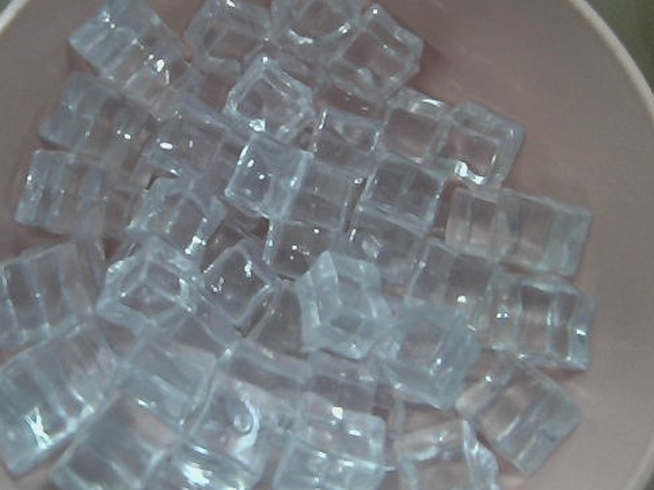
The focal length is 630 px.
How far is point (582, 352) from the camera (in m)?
0.189
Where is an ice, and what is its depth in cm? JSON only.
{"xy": [524, 414], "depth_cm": 18.8}
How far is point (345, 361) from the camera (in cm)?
19.6
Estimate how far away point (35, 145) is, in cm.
19.1
